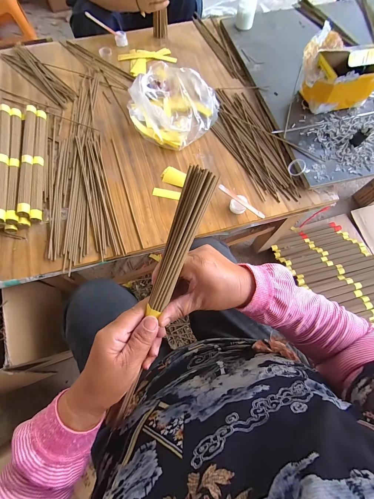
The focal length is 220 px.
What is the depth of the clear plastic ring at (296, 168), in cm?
51.9
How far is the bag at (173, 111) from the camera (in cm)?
55.2
